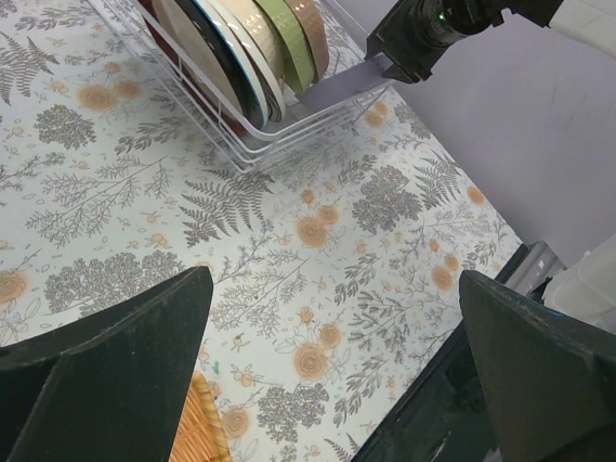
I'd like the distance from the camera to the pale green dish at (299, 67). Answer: Approximately 50.7 cm
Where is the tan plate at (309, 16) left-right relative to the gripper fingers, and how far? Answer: 3.4 cm to the left
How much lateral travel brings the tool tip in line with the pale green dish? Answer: 4.7 cm to the left
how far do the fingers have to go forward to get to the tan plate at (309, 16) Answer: Approximately 41.2 cm
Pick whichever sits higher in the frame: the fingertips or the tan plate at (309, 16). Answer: The tan plate at (309, 16)
